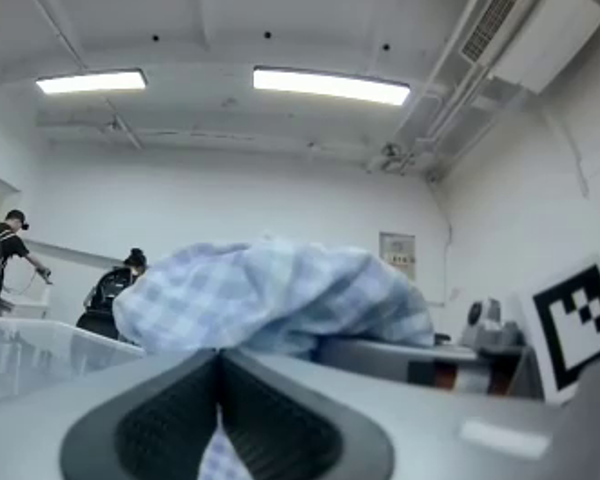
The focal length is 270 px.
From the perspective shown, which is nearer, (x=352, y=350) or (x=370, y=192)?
(x=352, y=350)

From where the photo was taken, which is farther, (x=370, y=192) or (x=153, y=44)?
(x=370, y=192)

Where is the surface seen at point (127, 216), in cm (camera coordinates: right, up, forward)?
(-200.4, 25.5, 277.2)

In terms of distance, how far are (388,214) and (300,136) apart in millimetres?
1347

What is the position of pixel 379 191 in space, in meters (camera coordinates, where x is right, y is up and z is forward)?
(0.951, 0.560, 3.308)

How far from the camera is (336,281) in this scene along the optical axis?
0.565 feet

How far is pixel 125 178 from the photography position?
2.864 m

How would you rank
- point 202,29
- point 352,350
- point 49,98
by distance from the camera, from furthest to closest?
point 49,98
point 202,29
point 352,350

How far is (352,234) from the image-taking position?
10.259ft

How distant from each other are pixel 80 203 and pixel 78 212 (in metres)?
0.130

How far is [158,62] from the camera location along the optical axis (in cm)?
190.2

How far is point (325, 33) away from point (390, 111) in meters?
1.099

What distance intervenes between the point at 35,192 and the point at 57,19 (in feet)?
8.137

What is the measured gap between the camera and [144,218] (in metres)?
2.805

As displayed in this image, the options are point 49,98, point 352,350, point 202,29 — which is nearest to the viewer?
point 352,350

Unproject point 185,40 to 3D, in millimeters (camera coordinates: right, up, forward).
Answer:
(-926, 1829, 1947)

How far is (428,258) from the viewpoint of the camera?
3.200 m

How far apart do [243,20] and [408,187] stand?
258.5 centimetres

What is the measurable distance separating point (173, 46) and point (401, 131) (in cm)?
248.9

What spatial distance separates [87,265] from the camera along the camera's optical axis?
2638 mm

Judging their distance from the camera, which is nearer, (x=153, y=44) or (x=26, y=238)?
(x=153, y=44)

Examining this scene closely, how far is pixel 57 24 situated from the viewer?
4.553 ft

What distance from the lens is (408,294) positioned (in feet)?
0.635
